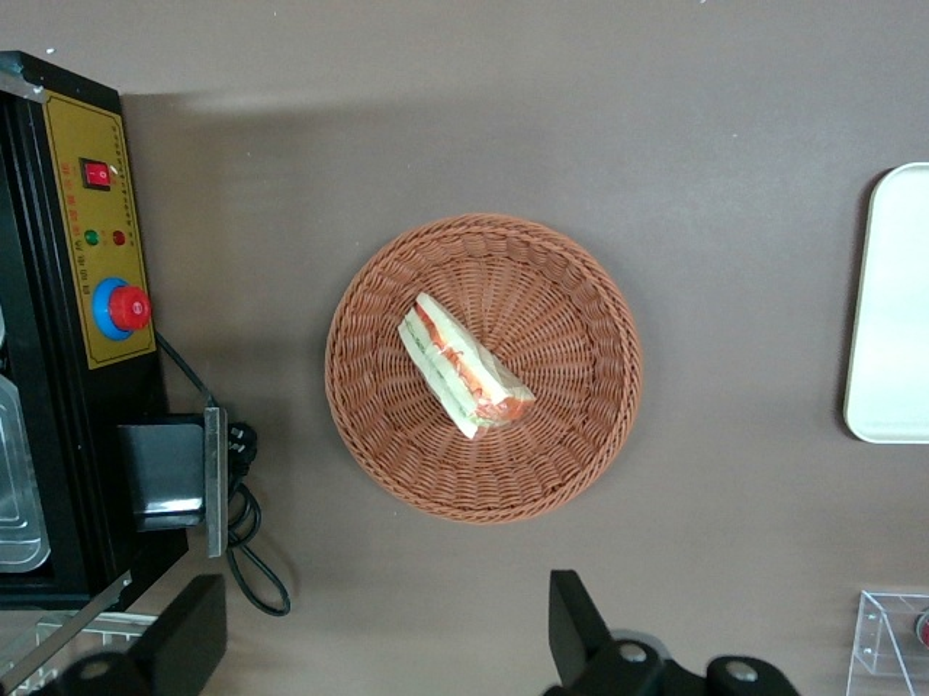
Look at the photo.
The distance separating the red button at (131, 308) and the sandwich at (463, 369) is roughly 31.7 cm.
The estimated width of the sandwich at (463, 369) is 5.9 cm.
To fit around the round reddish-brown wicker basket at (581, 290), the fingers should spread 29.1 cm.
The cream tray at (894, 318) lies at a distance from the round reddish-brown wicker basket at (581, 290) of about 30.2 cm.
